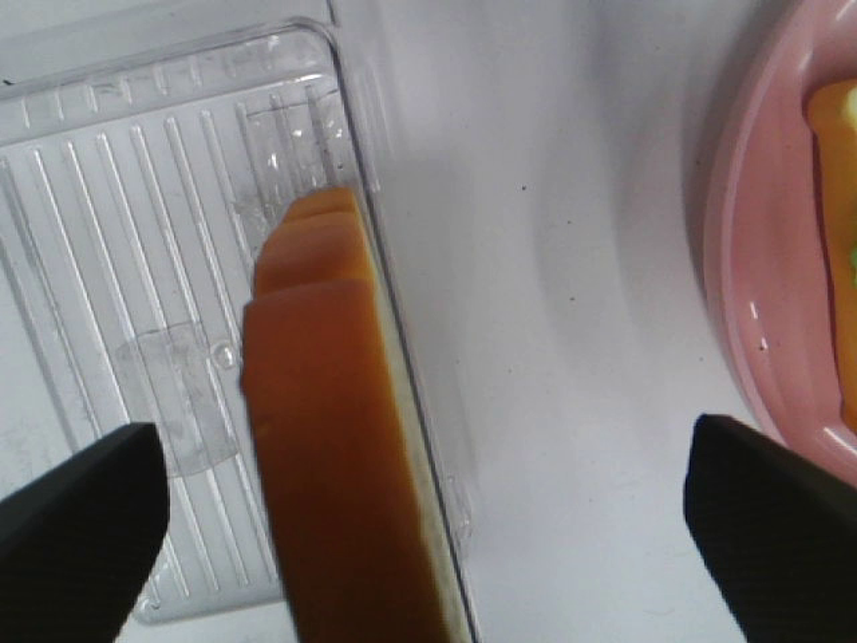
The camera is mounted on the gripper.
**Question:** fingers to the plate at pixel [766, 271] how far
(in centimetres) Just the number.
**Answer:** 14

